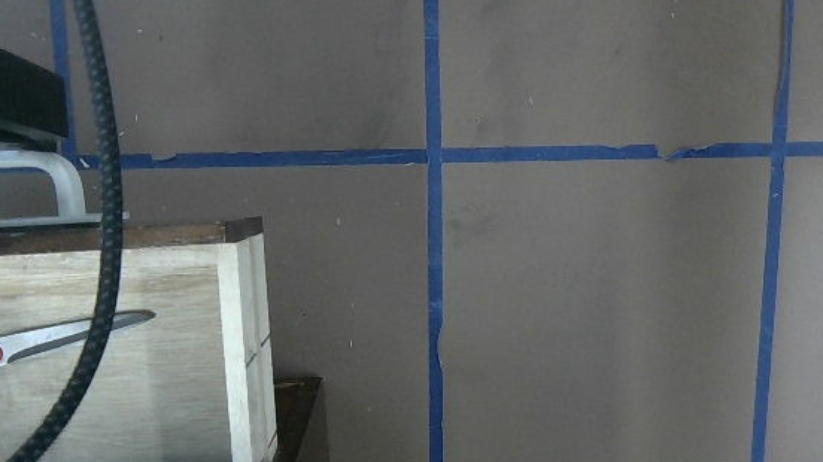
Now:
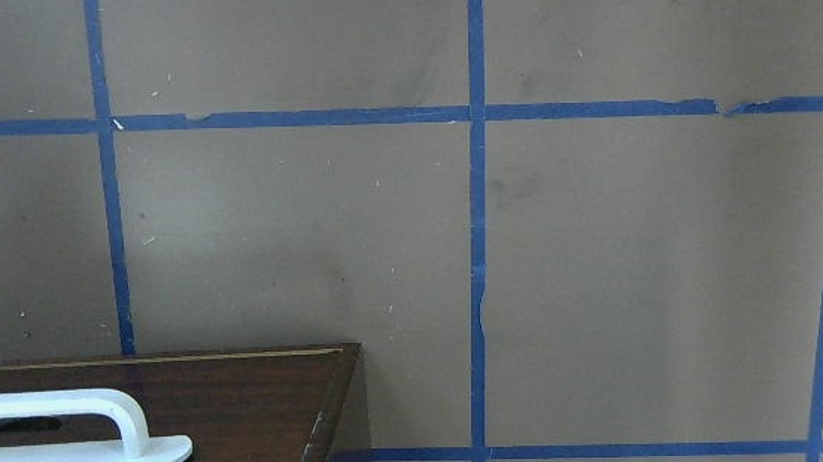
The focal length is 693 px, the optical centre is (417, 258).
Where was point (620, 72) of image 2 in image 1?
[569, 118]
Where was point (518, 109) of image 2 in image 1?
[473, 152]
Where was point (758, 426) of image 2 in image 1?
[704, 455]
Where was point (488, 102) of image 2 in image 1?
[444, 145]
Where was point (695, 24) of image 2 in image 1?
[637, 75]
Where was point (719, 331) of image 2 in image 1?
[665, 363]
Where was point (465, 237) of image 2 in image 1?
[424, 274]
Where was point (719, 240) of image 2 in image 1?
[663, 277]
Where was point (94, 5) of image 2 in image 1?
[63, 48]
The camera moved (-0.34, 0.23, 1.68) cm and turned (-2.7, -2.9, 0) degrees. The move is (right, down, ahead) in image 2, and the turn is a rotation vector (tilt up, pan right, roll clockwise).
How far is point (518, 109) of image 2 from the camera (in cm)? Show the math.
In image 1: (473, 152)
Lens distortion: small
Corrected for the turn = (473, 152) rotated by (2.7, 2.9, 0) degrees = (509, 118)
Shift in x = 509 − 518 = -9 px, too small to triangulate
Depth ≈ 44.8 cm
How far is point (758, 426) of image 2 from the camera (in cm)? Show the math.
In image 1: (704, 455)
Lens distortion: small
Corrected for the turn = (704, 455) rotated by (2.7, 2.9, 0) degrees = (742, 424)
Shift in x = 742 − 758 = -16 px
Pixels from centre = 742 − 417 = 325 px
Depth = (focal length × move right − pixels from centre × move ahead) / shift = (693 × (-0.34) − 325 × 1.68) / (-16) = (-235.62 − 546) / (-16) = -781.62 / (-16) = 48.9 cm
